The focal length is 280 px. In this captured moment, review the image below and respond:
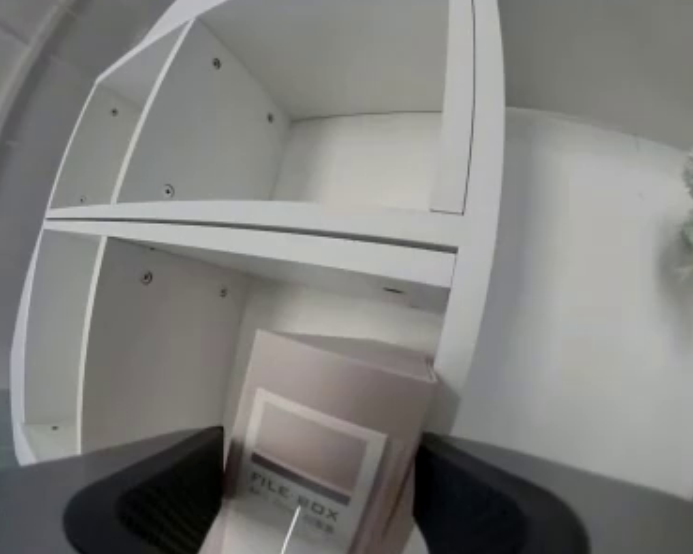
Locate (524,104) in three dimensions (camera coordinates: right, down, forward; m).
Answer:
(0.256, -0.249, 0.347)

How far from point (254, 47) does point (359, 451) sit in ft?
1.494

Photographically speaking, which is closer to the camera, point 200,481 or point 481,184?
point 200,481

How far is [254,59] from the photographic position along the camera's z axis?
13.45 inches

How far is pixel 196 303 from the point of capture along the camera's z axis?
360mm

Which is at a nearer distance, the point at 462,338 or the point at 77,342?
the point at 462,338

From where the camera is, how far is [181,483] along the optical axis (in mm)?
54

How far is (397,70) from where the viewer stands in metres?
0.335

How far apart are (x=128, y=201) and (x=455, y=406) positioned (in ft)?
1.115

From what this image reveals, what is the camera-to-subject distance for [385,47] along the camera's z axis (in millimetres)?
300

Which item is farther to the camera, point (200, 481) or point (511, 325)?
point (511, 325)

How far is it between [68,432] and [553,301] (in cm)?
86.6

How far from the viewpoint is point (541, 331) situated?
31.0 cm

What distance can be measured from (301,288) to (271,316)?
0.226 feet

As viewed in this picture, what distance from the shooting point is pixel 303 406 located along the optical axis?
0.074 metres

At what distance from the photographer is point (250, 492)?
71 millimetres

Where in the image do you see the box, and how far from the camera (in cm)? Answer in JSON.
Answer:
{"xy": [293, 500], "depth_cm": 6.7}

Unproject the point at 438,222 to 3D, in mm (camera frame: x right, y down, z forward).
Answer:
(42, -25, 126)
